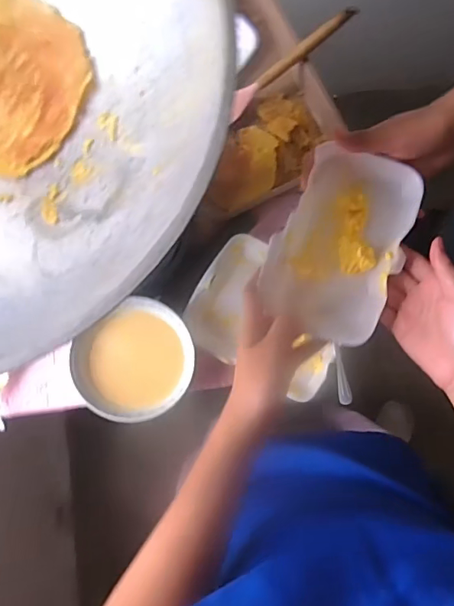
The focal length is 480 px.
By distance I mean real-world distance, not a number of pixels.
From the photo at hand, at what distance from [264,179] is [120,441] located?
3.688ft

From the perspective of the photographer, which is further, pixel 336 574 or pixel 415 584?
pixel 336 574

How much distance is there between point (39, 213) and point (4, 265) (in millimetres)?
53

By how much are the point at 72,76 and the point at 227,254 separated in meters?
0.341

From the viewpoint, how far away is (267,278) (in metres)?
0.452

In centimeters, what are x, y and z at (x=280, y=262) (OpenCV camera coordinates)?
(5.5, -3.6, 45.4)

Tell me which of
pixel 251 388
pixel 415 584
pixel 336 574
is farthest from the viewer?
pixel 251 388

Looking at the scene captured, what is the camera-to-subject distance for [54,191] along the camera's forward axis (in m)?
0.456

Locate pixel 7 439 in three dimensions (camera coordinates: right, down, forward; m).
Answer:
(-0.456, 0.300, 1.119)

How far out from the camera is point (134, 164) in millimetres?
436

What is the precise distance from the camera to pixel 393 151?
0.439 m

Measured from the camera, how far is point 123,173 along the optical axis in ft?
1.440

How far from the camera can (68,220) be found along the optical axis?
0.445 metres

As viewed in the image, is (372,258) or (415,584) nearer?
(415,584)

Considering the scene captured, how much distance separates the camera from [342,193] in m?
0.454

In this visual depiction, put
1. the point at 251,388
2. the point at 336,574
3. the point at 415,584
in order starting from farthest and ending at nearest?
the point at 251,388 → the point at 336,574 → the point at 415,584

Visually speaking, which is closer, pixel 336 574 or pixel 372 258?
pixel 336 574

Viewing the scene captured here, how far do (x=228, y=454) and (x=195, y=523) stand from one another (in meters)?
0.058

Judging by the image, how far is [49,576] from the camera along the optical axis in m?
1.185

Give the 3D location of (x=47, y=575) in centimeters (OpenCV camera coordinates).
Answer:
(-40.6, 64.4, 117.9)

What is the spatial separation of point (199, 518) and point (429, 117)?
397mm

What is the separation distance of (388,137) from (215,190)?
39.7 centimetres

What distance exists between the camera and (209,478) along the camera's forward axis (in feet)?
1.282
